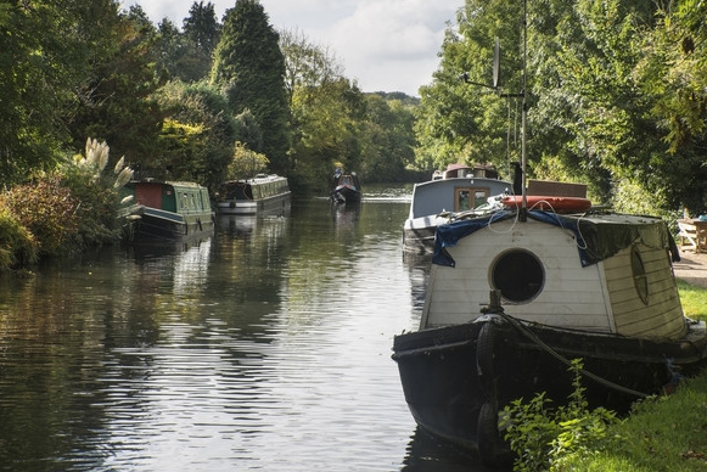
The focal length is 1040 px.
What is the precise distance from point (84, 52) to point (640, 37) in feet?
54.6

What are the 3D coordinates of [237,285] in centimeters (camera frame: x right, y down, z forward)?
(-281, 120, 2529)

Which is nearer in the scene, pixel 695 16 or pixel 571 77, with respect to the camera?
pixel 695 16

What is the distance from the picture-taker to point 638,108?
97.1 ft

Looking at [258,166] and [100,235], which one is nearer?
[100,235]

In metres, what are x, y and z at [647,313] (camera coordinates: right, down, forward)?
(3.43, 0.90, 12.19)

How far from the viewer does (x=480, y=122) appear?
55.7 metres

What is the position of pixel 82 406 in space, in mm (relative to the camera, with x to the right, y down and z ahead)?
(-3209, 2022, 12315)

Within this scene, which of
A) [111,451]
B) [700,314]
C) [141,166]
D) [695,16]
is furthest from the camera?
[141,166]

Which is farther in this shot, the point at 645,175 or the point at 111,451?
the point at 645,175

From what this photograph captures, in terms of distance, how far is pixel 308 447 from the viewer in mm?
10953

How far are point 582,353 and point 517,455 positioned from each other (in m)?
1.23

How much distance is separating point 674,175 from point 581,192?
19.2 ft

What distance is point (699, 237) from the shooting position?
89.7ft

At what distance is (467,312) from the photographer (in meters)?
11.7

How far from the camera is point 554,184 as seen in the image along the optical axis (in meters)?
25.2

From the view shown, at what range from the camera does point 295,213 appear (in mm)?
60120

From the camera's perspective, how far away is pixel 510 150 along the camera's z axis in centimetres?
5150

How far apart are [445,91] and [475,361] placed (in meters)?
49.0

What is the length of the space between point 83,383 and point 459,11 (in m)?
50.9

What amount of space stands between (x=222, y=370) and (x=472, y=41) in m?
46.1

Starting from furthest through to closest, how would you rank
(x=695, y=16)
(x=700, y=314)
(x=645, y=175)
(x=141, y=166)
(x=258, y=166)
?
(x=258, y=166) → (x=141, y=166) → (x=645, y=175) → (x=700, y=314) → (x=695, y=16)

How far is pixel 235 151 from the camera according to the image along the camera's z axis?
219 ft
